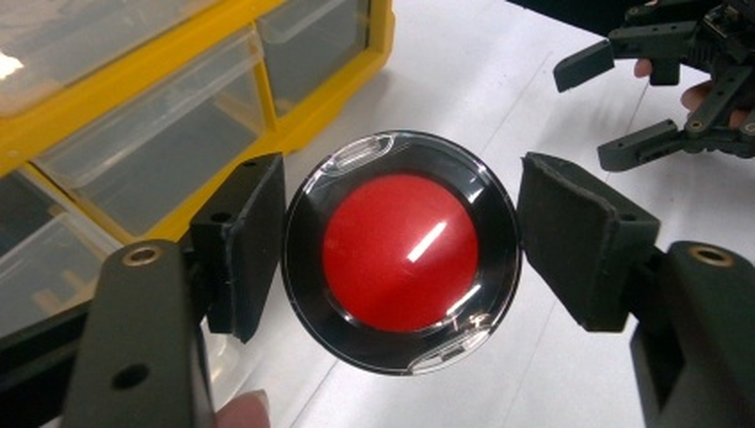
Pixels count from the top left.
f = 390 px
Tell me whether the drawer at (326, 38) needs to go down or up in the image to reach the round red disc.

down

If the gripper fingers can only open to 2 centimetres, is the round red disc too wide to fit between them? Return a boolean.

True

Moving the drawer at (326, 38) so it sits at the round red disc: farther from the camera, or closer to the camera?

closer

